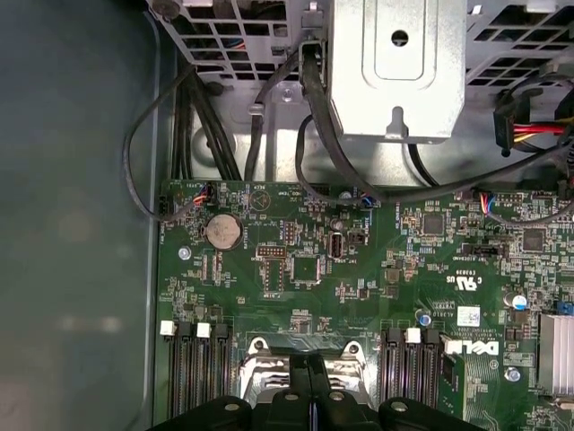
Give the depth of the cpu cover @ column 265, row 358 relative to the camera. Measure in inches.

Maybe 7.8 in.

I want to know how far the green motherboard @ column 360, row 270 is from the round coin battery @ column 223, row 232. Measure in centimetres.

Somewhere around 8.3 cm.

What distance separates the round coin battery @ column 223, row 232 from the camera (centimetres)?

20.5 cm, roughly.

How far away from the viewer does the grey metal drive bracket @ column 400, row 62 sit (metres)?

It's about 0.128 m away.

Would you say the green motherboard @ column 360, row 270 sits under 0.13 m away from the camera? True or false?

false

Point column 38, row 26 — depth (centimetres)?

It's roughly 11.3 cm from the lens.

